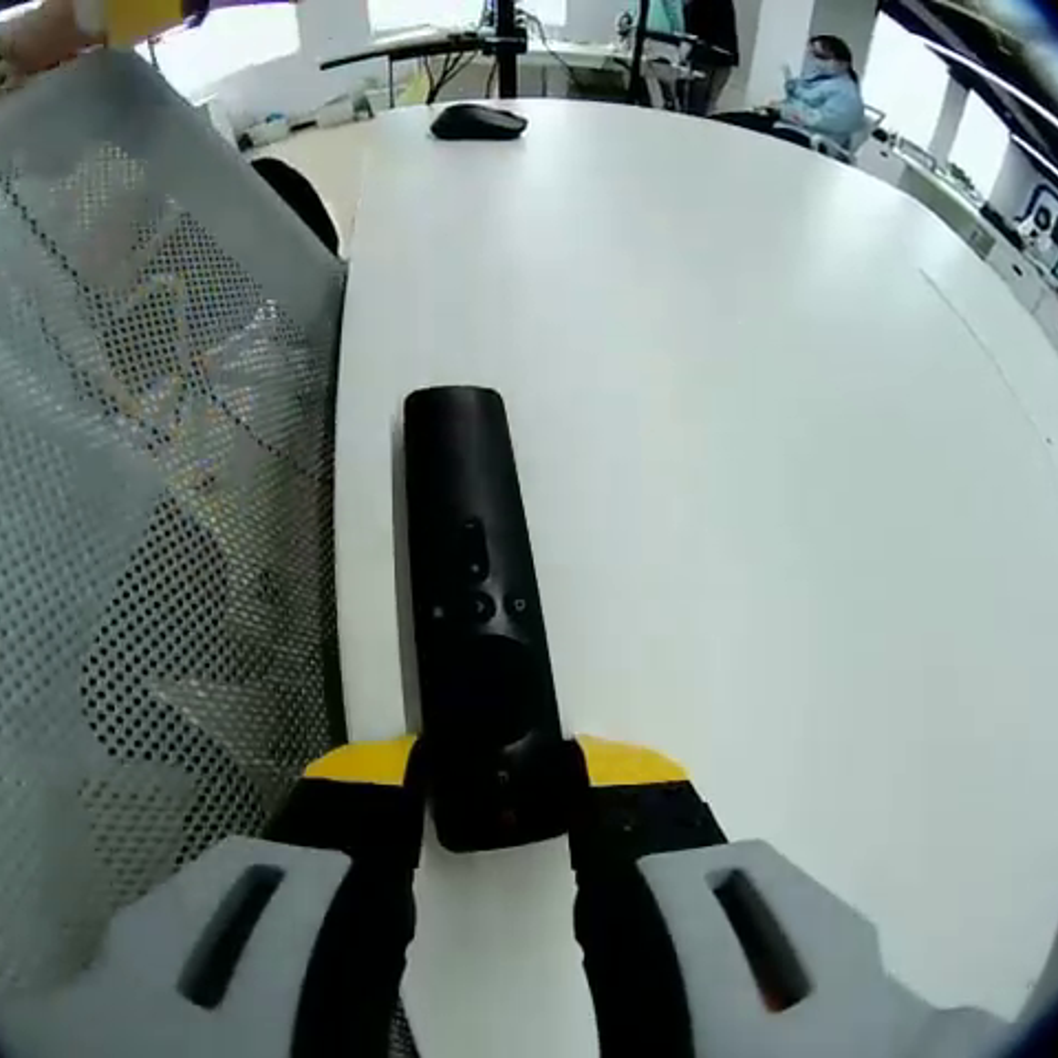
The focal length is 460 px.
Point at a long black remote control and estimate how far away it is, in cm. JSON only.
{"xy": [497, 759], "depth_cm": 11.2}
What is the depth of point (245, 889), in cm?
4.5
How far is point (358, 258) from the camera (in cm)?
23.9
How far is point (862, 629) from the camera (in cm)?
13.7
